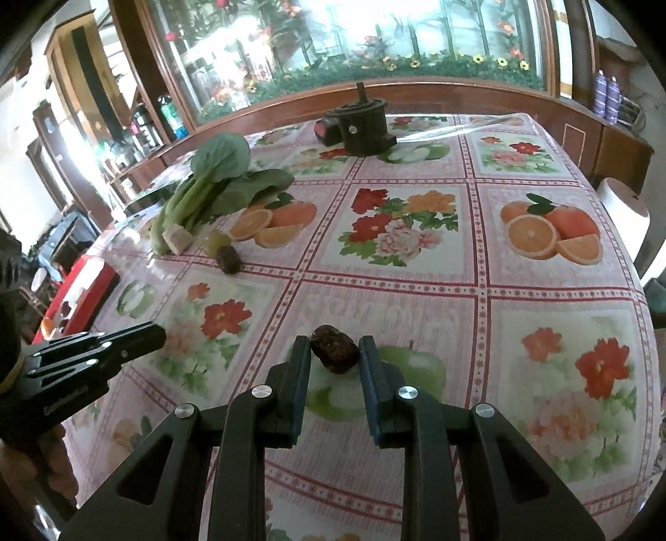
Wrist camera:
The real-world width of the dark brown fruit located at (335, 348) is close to 18mm.
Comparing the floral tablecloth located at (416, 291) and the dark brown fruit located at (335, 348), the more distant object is the floral tablecloth.
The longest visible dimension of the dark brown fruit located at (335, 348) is 26mm.
